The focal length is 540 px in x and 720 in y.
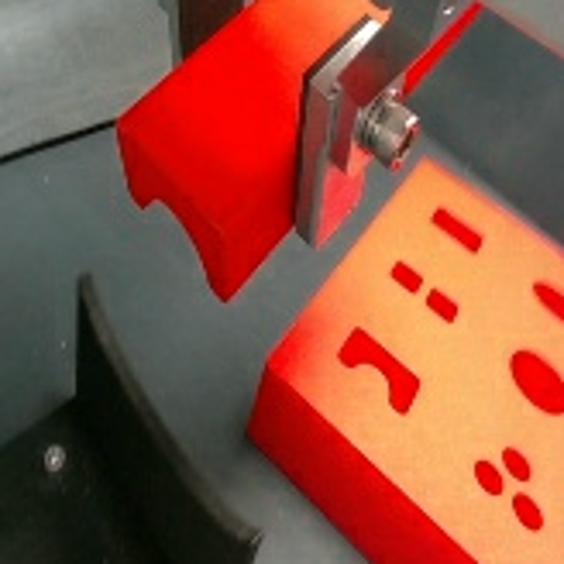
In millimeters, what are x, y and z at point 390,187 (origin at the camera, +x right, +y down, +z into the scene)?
(98, -65, 496)

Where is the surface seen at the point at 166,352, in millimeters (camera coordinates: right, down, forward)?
(-71, 32, 325)

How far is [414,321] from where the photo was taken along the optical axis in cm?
32.5

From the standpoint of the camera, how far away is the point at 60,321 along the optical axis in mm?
315

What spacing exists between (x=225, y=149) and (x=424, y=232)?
0.281 m

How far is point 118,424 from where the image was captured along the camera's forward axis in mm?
252

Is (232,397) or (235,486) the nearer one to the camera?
(235,486)

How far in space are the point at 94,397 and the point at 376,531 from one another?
150 millimetres

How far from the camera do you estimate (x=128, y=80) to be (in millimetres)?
440

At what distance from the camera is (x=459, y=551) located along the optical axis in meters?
0.251

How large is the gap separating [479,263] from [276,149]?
0.951 ft

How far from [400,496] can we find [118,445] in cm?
13.6

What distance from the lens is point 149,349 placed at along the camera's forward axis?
323mm

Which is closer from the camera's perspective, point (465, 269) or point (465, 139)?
point (465, 269)

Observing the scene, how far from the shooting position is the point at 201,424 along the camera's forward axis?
0.305 metres

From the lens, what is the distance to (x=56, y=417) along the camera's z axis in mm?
273

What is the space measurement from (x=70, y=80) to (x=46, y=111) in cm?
2.9

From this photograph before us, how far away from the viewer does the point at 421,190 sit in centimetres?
40.9

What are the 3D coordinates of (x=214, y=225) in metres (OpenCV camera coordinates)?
(-0.014, -0.009, 0.112)

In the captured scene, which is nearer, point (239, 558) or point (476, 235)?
point (239, 558)

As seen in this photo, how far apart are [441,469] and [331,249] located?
18.1 centimetres

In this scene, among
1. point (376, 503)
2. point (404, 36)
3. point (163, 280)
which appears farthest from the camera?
point (163, 280)

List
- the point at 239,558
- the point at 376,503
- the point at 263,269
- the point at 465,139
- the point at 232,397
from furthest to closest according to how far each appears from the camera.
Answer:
the point at 465,139 > the point at 263,269 > the point at 232,397 > the point at 376,503 > the point at 239,558
